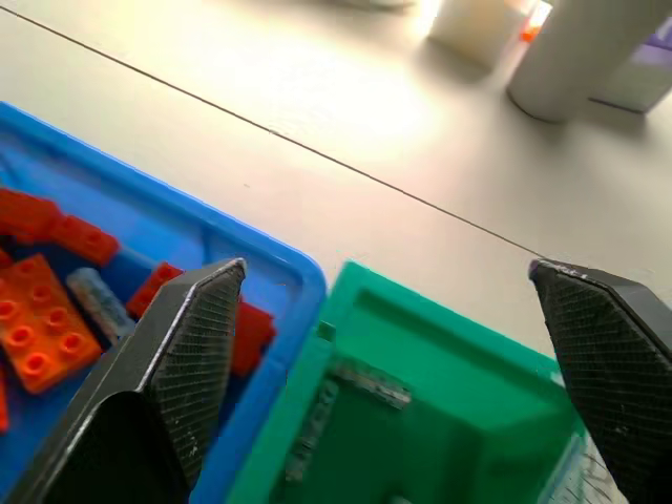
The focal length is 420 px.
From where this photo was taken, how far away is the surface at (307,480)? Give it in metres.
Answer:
About 0.179 metres
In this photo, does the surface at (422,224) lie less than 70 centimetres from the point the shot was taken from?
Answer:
Yes
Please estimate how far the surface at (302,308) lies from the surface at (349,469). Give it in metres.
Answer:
About 0.079 metres
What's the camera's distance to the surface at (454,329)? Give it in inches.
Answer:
About 6.3 inches
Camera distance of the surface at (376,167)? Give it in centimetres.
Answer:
About 30.9 centimetres
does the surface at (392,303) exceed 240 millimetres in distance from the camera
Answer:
No
